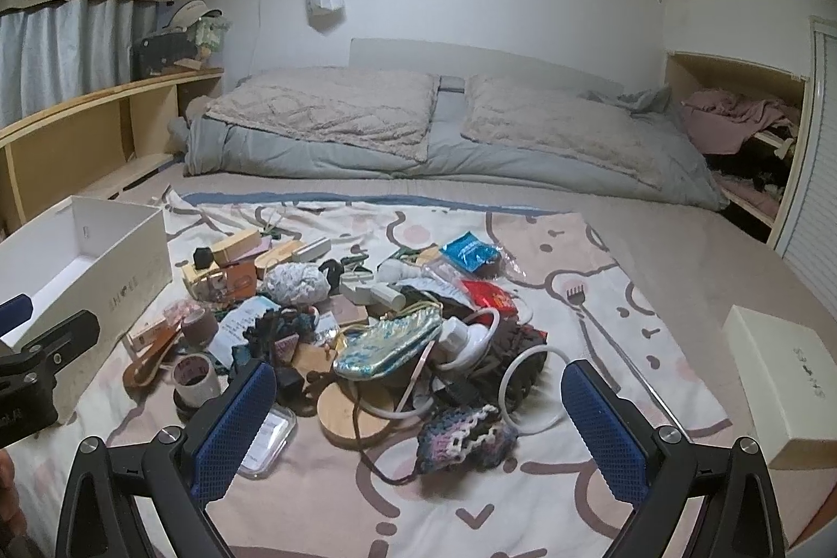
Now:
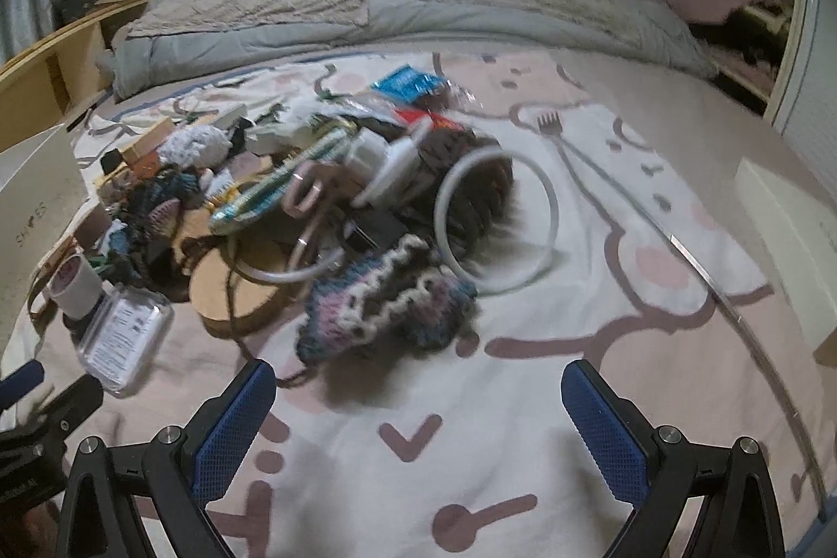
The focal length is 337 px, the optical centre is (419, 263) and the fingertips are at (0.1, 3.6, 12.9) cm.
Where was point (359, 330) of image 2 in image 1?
[458, 457]
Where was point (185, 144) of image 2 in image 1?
[295, 282]
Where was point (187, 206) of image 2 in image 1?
[302, 340]
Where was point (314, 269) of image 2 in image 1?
[416, 411]
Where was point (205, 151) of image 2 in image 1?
[313, 293]
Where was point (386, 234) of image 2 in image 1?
[464, 393]
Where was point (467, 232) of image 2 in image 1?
[515, 394]
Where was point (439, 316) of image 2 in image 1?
[497, 448]
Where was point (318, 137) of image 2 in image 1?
[413, 309]
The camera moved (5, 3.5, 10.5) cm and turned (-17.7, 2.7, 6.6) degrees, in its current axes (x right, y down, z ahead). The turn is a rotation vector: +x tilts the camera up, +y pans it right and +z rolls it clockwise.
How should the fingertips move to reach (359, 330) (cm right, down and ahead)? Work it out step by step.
Same point in image 1: (458, 457)
Lens distortion: too large to triangulate
Estimated depth ≈ 13.7 cm
Right of the camera = (x − centre x) × depth / focal length = (359 − 419) × 13.7 / 337 = -2.4 cm
Down from the camera = (y − centre y) × depth / focal length = (330 − 263) × 13.7 / 337 = 2.7 cm
From the fingertips = (right, down, depth) − fingertips = (-2.4, 2.7, 13.7) − (0.1, 3.6, 12.9) = (-2.5, -0.9, 0.8) cm
Between the fingers? maybe
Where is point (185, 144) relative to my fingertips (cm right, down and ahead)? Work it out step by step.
Same point in image 1: (295, 282)
Lens distortion: too large to triangulate
Estimated depth ≈ 23.0 cm
Right of the camera ≈ -20.6 cm
Down from the camera ≈ -10.4 cm
From the fingertips = (right, down, depth) − fingertips = (-20.6, -10.4, 23.0) − (0.1, 3.6, 12.9) = (-20.7, -14.0, 10.1) cm
Between the fingers? no
